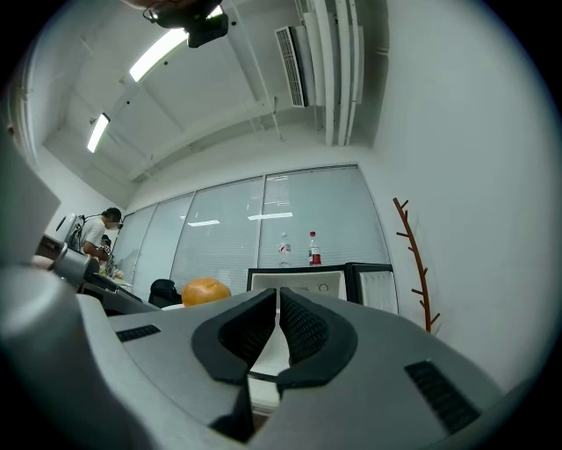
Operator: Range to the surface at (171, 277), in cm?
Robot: ~114.2 centimeters
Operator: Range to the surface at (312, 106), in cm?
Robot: ~160.9 centimeters
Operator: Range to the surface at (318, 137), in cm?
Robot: ~159.8 centimeters
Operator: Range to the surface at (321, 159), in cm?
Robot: ~140.2 centimeters
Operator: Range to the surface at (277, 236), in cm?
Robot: ~112.0 centimeters
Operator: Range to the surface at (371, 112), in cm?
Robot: ~113.4 centimeters
